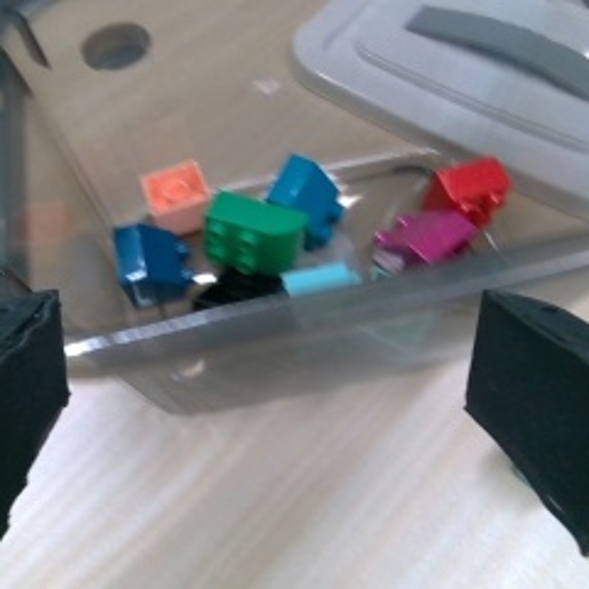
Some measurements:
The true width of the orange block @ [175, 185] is 31 mm.
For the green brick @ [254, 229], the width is 45 mm.
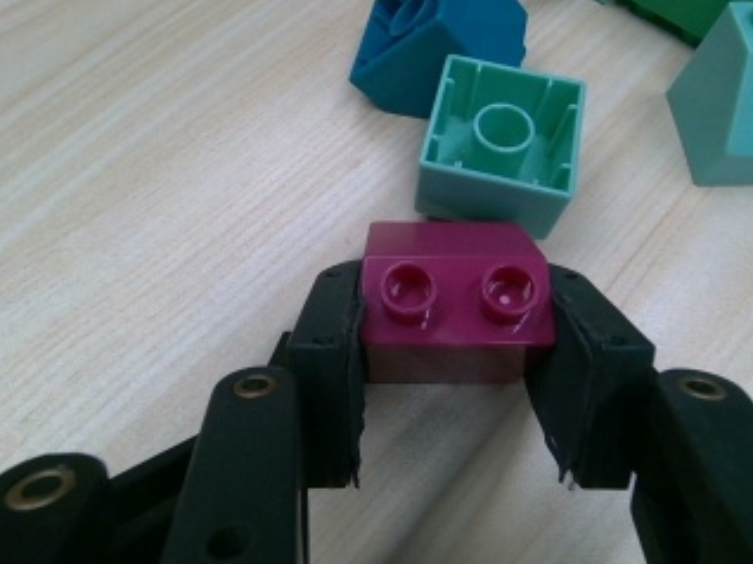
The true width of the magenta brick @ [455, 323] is 29 mm.
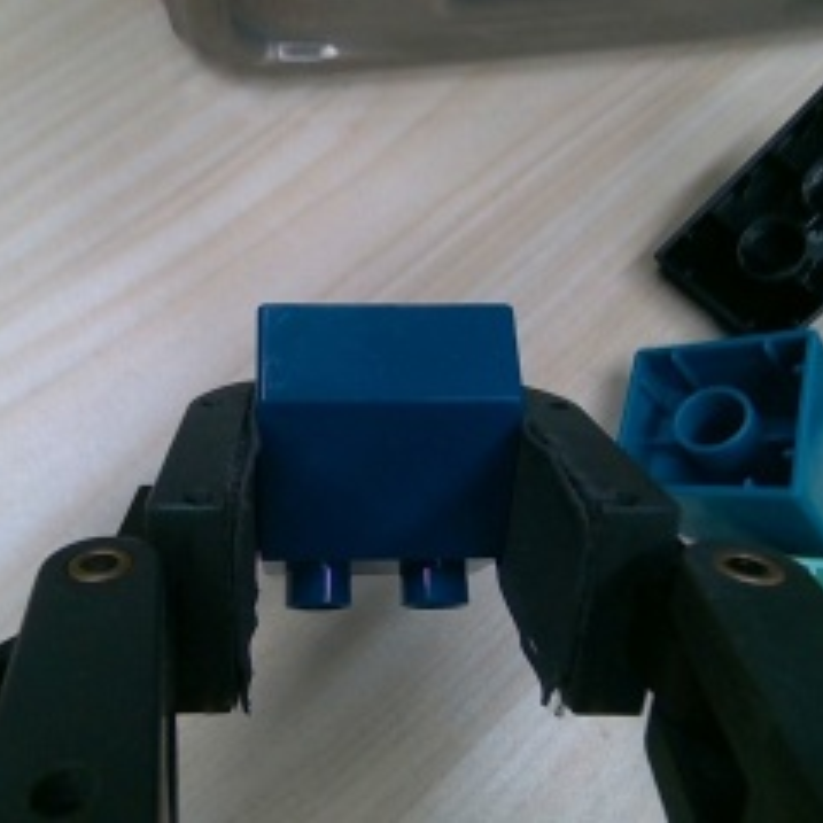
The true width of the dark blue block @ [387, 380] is 32 mm.
